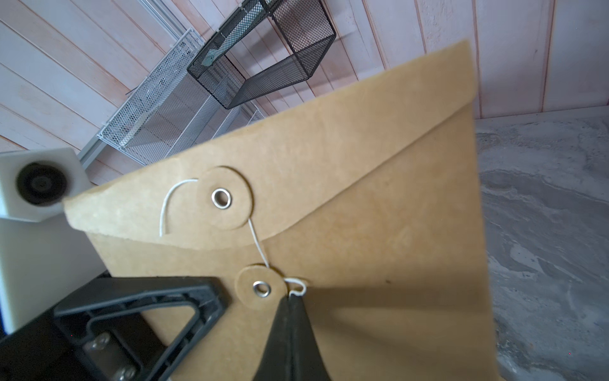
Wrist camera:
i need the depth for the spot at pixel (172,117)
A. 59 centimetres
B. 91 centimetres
A.
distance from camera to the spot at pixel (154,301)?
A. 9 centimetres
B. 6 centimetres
A.
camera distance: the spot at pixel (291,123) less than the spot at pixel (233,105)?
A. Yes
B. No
A.
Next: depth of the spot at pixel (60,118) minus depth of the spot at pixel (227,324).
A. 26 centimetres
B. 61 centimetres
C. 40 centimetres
C.
